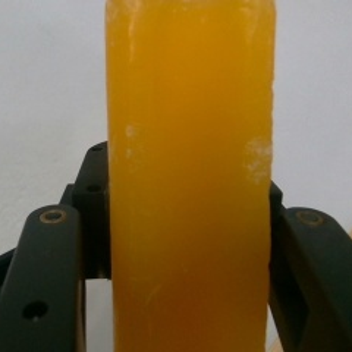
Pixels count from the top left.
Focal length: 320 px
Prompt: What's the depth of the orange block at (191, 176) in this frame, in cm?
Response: about 7.0 cm

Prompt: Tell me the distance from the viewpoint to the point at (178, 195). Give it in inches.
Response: about 2.8 in

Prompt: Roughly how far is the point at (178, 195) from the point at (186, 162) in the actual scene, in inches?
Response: about 0.3 in

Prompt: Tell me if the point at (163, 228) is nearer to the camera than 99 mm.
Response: yes

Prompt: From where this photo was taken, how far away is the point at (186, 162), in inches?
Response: about 2.7 in

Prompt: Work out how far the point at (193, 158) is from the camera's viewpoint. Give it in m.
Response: about 0.069 m

